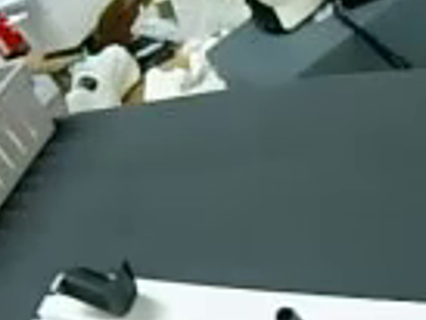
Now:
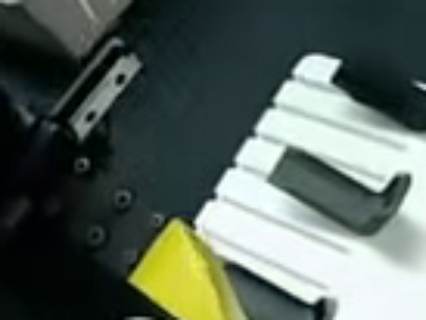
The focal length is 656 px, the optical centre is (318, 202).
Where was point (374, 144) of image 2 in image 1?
out of view
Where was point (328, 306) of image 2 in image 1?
out of view
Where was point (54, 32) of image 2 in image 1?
out of view
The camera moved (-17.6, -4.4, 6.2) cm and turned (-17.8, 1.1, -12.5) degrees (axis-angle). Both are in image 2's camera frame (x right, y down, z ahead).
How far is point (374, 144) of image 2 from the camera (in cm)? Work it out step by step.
Same point in image 1: out of view, so can't triangulate
Depth by eye ≈ 32.2 cm
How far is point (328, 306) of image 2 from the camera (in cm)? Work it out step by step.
Same point in image 1: out of view, so can't triangulate
Depth by eye ≈ 25.2 cm
